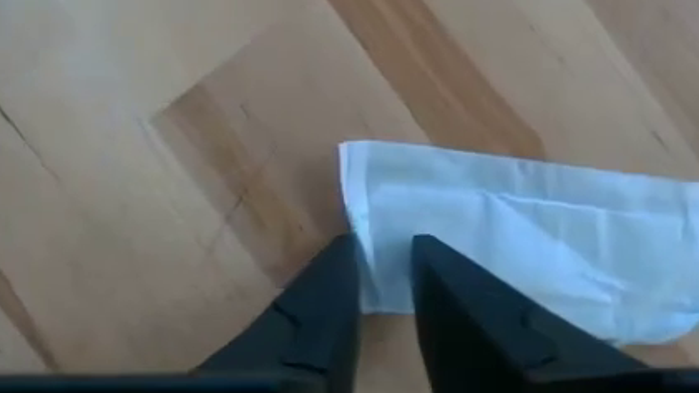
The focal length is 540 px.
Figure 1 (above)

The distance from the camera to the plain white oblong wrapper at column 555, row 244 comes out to 10.6 centimetres.
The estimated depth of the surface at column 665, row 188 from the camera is 11.0 centimetres.
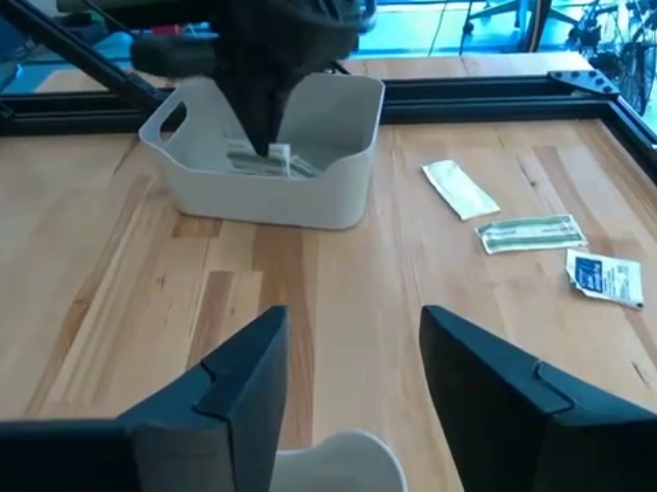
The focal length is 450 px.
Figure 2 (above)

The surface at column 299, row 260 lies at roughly 36.8 centimetres from the camera.
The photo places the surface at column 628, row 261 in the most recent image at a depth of 35.5 centimetres.
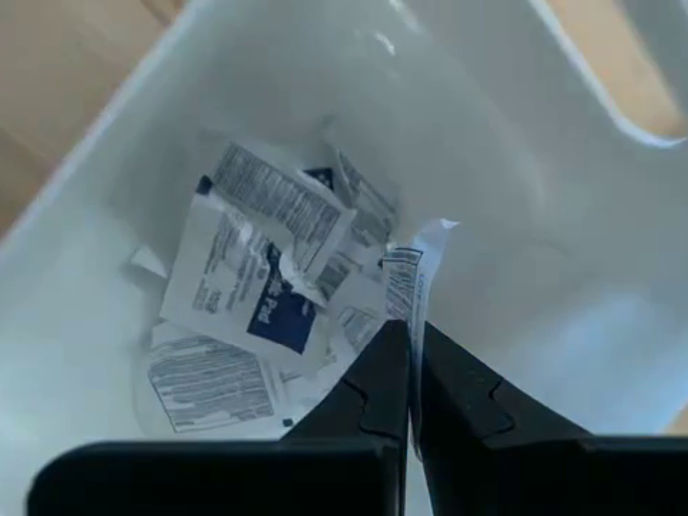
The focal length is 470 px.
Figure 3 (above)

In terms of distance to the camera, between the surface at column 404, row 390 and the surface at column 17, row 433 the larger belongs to the surface at column 17, row 433.
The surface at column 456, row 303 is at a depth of 17.9 centimetres.
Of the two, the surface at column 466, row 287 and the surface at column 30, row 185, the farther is the surface at column 466, row 287.
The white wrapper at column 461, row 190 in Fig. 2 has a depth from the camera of 42.5 centimetres.
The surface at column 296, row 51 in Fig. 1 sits 10.2 centimetres from the camera.
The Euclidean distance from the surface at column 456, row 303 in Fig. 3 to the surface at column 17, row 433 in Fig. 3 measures 15.8 centimetres.
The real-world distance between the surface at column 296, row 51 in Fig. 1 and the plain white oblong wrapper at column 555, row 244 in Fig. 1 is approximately 6.3 centimetres.
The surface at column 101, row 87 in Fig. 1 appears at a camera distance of 9.9 centimetres.
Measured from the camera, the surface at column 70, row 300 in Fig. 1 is 10.2 centimetres away.
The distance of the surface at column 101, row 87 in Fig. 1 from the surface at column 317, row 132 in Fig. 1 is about 4.2 centimetres.
